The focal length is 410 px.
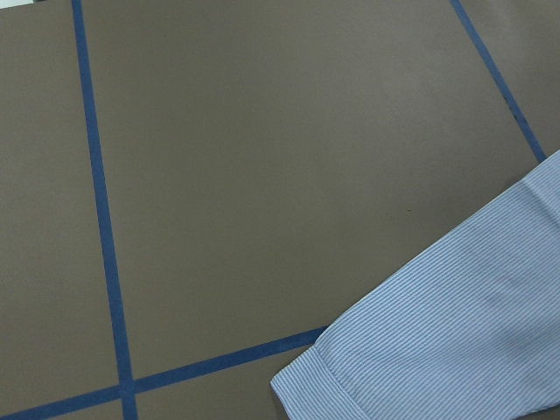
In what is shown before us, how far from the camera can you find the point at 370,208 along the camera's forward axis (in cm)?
35.9

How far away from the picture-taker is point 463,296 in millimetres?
335

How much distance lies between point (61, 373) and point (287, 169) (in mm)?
242

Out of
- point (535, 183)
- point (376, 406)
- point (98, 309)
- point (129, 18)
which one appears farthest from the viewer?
point (129, 18)

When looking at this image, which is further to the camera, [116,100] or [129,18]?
[129,18]

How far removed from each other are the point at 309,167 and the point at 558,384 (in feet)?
0.863

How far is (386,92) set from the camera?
40.2cm

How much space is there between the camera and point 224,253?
0.340 meters

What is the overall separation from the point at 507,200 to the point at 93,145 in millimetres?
378

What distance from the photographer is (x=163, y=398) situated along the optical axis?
11.81 inches

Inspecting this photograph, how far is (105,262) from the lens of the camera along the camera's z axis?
1.091ft

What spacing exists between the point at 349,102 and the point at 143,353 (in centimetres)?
28.7

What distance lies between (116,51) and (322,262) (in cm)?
29.1

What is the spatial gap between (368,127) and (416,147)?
49 mm

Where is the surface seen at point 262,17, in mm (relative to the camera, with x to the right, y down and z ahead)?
(-18, -205, 428)

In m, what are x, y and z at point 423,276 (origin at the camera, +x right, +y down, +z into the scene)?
(0.118, 0.054, 0.338)

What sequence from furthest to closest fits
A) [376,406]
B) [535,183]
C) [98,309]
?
[535,183]
[98,309]
[376,406]

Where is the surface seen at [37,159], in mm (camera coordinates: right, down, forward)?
(-217, -47, 362)

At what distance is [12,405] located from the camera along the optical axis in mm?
294

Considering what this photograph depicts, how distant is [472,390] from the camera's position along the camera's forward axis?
1.012ft

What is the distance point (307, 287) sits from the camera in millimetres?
333
